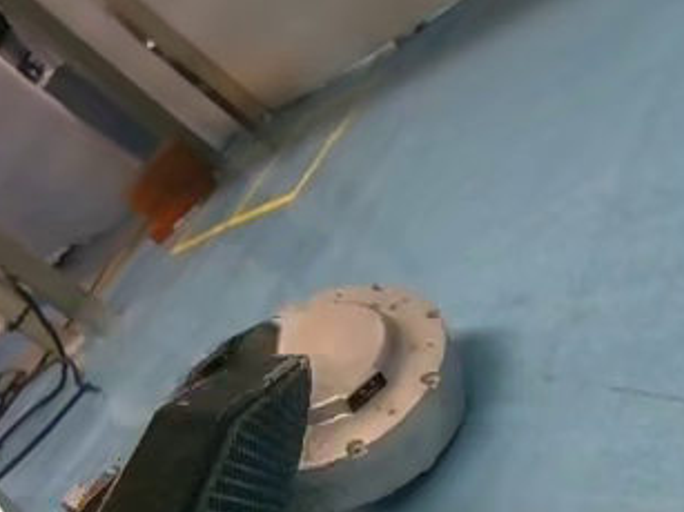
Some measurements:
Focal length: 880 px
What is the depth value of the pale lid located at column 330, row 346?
approx. 12.7 in
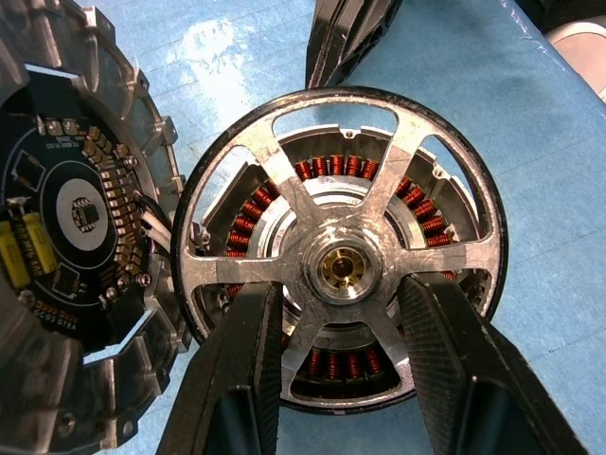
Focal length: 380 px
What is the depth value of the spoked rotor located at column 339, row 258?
approx. 3.4 in
